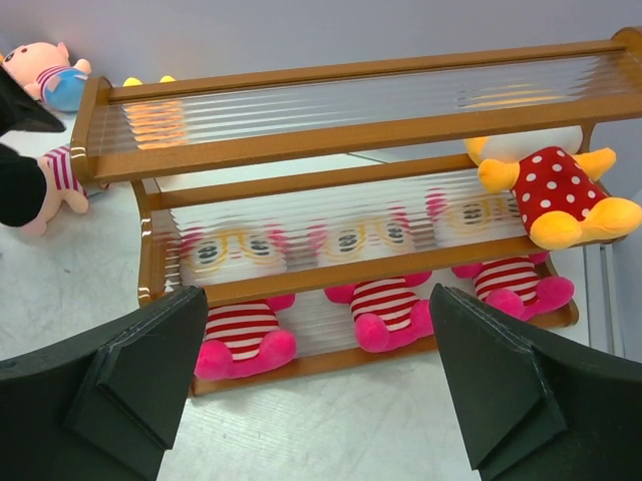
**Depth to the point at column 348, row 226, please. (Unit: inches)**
It's 19.2 inches away.

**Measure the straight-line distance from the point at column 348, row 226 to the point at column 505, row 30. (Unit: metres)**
They're about 0.321 metres apart.

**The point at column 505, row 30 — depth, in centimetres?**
About 49.7 centimetres.

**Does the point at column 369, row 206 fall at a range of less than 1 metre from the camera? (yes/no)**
yes

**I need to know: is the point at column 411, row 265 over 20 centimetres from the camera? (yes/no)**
yes

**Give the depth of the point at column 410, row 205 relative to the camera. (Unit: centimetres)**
Somewhere near 53.3 centimetres.

